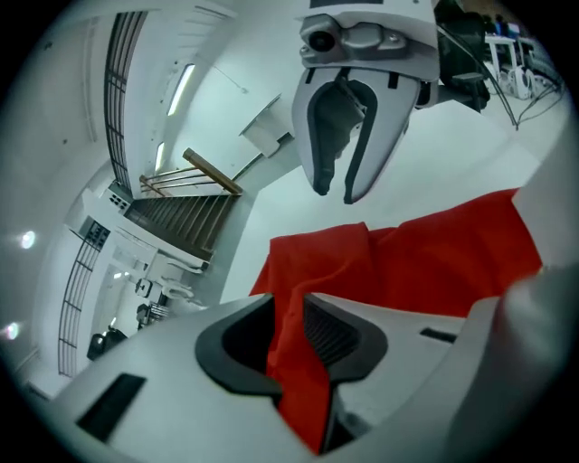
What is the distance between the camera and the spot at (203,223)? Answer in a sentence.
Looking through the camera, the spot at (203,223) is about 227 cm away.
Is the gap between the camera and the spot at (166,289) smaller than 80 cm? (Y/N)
N
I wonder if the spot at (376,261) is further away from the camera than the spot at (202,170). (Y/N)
N
